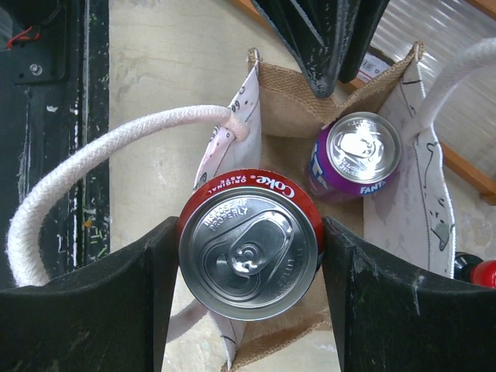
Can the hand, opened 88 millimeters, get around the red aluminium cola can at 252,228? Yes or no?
Yes
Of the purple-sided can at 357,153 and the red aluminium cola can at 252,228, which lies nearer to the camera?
The red aluminium cola can
